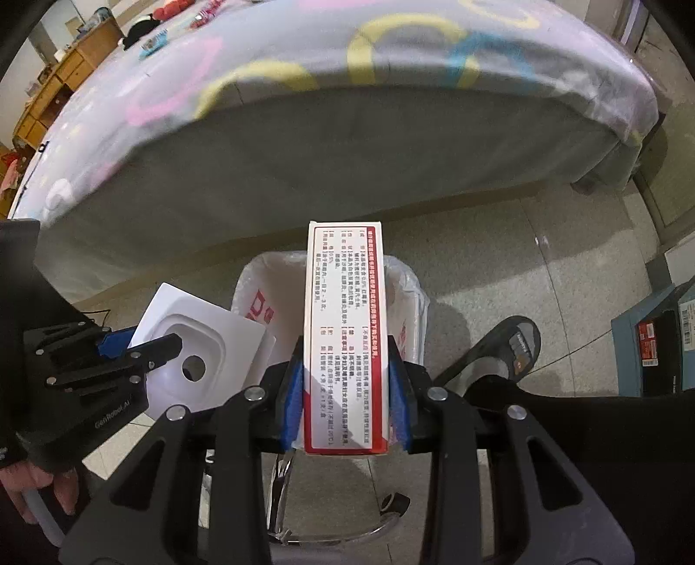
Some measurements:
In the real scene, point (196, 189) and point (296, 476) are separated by 55 cm, point to point.
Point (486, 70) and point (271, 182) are 23 cm apart.
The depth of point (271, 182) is 26 cm.
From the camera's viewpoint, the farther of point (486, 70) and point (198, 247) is point (198, 247).
